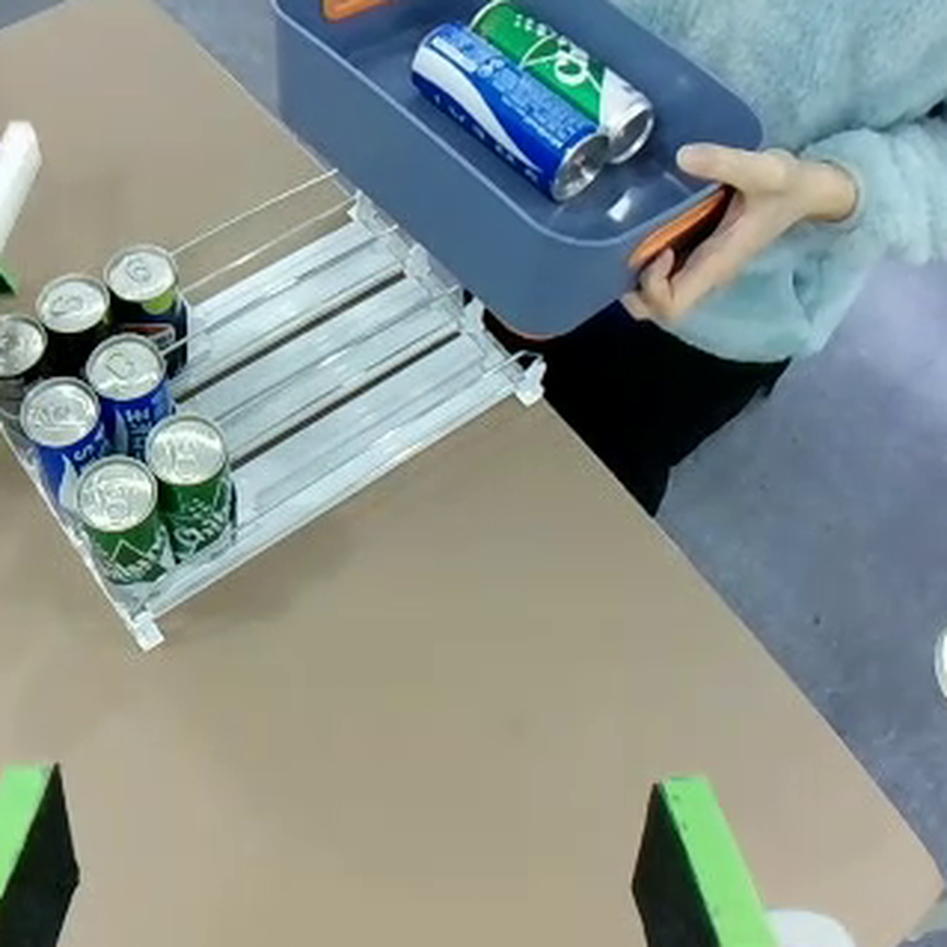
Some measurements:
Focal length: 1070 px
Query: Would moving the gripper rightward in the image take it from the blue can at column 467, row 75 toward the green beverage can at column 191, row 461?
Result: No.
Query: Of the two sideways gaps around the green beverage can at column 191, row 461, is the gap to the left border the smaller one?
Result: Yes.
